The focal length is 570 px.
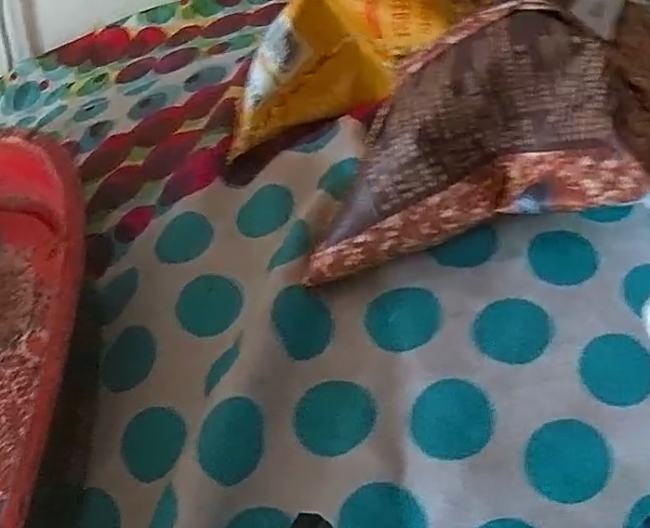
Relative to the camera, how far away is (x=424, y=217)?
159 millimetres

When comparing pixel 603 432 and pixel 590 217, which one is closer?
pixel 603 432

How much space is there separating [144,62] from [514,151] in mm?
283

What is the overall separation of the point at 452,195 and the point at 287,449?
0.085 metres

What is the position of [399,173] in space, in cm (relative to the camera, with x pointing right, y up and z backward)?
(2.0, 2.5, -15.5)

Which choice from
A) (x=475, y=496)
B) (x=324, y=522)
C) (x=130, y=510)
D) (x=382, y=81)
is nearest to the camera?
(x=324, y=522)

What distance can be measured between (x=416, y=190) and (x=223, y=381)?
76mm

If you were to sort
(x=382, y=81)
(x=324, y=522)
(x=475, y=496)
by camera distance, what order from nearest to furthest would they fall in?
(x=324, y=522), (x=475, y=496), (x=382, y=81)

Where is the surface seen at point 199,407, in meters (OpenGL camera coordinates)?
(-0.041, -0.043, -0.174)

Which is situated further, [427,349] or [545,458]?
[427,349]

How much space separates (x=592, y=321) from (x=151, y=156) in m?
0.215

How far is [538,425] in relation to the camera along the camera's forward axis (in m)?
0.144

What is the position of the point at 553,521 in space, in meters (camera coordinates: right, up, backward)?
(0.057, -0.066, -0.126)

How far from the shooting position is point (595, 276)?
170 mm

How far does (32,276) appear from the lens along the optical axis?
0.786 feet

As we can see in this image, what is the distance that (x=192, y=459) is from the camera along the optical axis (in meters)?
0.146

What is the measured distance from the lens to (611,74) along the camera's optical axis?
4.83 inches

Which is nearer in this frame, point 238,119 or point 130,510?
point 130,510

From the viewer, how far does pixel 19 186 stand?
0.272m

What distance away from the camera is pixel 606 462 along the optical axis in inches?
5.19

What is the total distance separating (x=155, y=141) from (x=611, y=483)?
253mm

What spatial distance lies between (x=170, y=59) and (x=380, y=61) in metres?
0.174

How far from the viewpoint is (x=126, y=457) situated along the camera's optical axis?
0.555 feet
